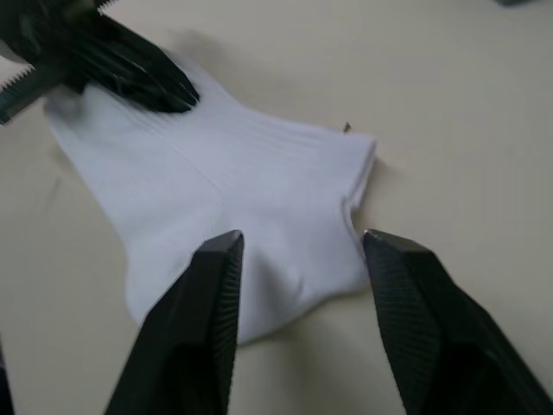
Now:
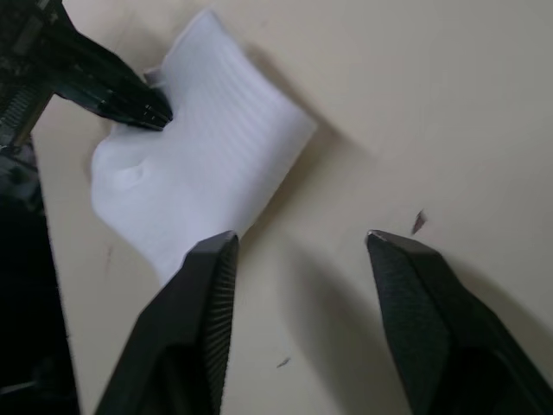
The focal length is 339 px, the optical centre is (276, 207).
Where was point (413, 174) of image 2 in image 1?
[365, 105]
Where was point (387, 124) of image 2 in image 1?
[344, 82]
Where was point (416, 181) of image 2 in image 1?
[367, 108]
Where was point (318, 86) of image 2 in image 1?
[292, 64]
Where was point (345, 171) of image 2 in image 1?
[317, 107]
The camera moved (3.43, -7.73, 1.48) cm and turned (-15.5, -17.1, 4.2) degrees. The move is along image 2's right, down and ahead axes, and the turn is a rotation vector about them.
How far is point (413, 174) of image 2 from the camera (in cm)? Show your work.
Match in image 1: (365, 105)
Lens distortion: small
Corrected for the turn = (365, 105) rotated by (15.5, 17.1, -4.2) degrees = (496, -46)
Shift in y = -46 - 174 = -220 px
Pixels from centre = -46 - 207 = -253 px
Depth = (focal length · move down - pixels from centre · move ahead) / shift = (339 · (-7.73) - (-253) · 1.48) / (-220) = (-2620.47 - (-374.44)) / (-220) = -2246.03 / (-220) = 10.2 cm
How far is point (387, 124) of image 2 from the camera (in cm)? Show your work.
Match in image 1: (344, 82)
Lens distortion: small
Corrected for the turn = (344, 82) rotated by (15.5, 17.1, -4.2) degrees = (466, -74)
Shift in y = -74 - 124 = -198 px
Pixels from centre = -74 - 207 = -281 px
Depth = (focal length · move down - pixels from centre · move ahead) / shift = (339 · (-7.73) - (-281) · 1.48) / (-198) = (-2620.47 - (-415.88)) / (-198) = -2204.59 / (-198) = 11.1 cm
